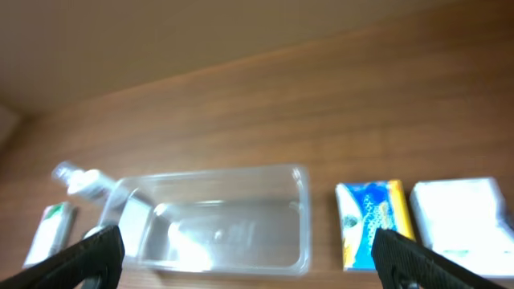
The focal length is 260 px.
Along the camera's viewing axis, the container seen at (210, 221) is 17.6 inches out.
Relative to my fingers, the container seen at (210, 221) is on my left.
